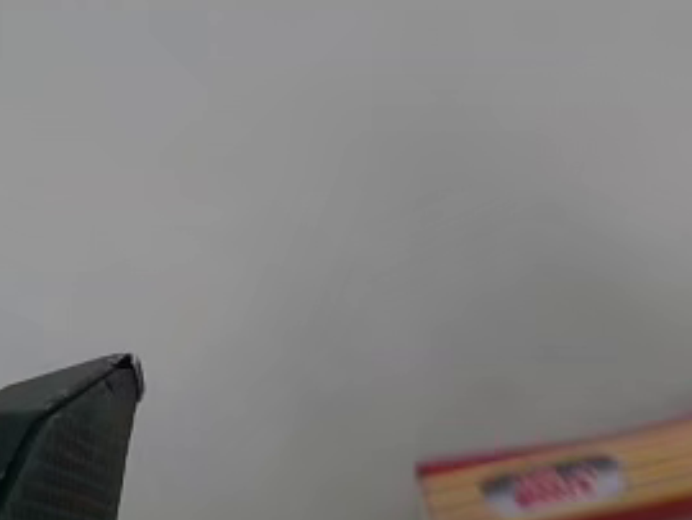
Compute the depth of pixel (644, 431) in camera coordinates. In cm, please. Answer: 23.2 cm
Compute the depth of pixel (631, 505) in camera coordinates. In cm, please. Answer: 21.5 cm
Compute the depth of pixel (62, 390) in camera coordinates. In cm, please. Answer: 8.5 cm
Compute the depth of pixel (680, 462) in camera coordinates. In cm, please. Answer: 22.1 cm
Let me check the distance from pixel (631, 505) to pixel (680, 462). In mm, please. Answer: 16 mm
